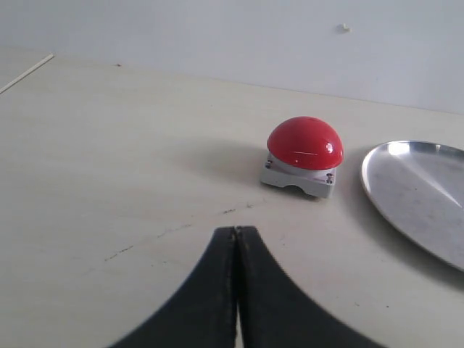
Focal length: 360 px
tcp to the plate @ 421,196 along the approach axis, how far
309 millimetres
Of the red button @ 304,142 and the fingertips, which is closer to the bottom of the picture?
The fingertips
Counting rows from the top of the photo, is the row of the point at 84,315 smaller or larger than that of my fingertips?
Larger
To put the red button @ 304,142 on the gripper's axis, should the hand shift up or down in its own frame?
Down
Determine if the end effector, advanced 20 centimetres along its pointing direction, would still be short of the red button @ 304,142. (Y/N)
Y
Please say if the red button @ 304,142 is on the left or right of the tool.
Right
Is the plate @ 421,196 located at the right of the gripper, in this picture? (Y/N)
Y
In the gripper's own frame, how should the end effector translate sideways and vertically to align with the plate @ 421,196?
Right 240 millimetres, down 133 millimetres
